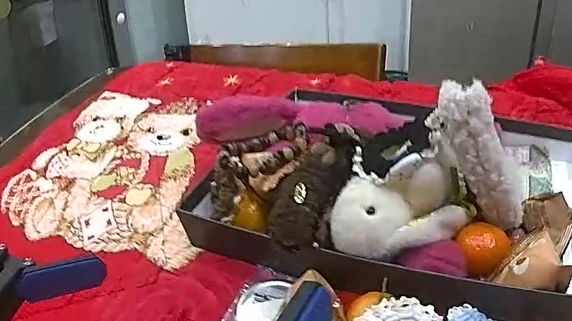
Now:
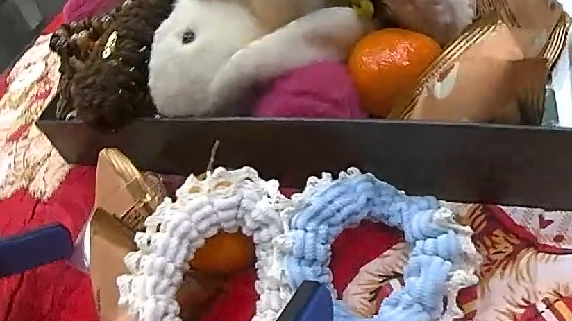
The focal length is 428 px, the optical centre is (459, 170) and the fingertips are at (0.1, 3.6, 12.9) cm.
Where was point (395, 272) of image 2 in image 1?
out of view
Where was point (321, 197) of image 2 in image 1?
[459, 318]
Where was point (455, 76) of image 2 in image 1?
[527, 265]
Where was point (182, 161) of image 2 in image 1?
[338, 279]
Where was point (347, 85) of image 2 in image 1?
[462, 256]
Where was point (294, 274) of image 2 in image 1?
out of view
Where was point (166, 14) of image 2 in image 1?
[339, 181]
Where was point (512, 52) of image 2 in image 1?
[553, 254]
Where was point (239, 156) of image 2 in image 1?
[400, 288]
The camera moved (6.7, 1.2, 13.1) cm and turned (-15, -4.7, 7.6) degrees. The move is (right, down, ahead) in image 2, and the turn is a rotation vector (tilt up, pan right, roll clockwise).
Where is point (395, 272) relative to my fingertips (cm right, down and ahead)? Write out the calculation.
Match in image 1: out of view, so can't triangulate
Depth by eye: about 13.2 cm
Right of the camera = (x - centre x) * depth / focal length = (395 - 459) * 13.2 / 428 = -2.0 cm
Down from the camera = (y - centre y) * depth / focal length = (272 - 170) * 13.2 / 428 = 3.1 cm
From the fingertips = (right, down, depth) - fingertips = (-2.0, 3.1, 13.2) - (0.1, 3.6, 12.9) = (-2.1, -0.5, 0.3) cm
Would closing now pinch that exact spot? maybe
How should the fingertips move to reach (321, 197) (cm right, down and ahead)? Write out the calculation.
Match in image 1: (459, 318)
Lens distortion: small
Corrected for the turn = (459, 318) rotated by (15, 4.7, -7.6) degrees = (505, 198)
Parallax in x = 505 - 321 = 184 px
Pixels from centre = 505 - 459 = 46 px
Depth = (focal length * move right - pixels from centre * move ahead) / parallax = (428 * 6.7 - 46 * 13.1) / 184 = (2867.6 - 602.6) / 184 = 2265 / 184 = 12.3 cm
Right of the camera: about -4.2 cm
Down from the camera: about 0.8 cm
From the fingertips = (right, down, depth) - fingertips = (-4.2, 0.8, 12.3) - (0.1, 3.6, 12.9) = (-4.3, -2.8, -0.6) cm
Would closing now pinch that exact spot? no
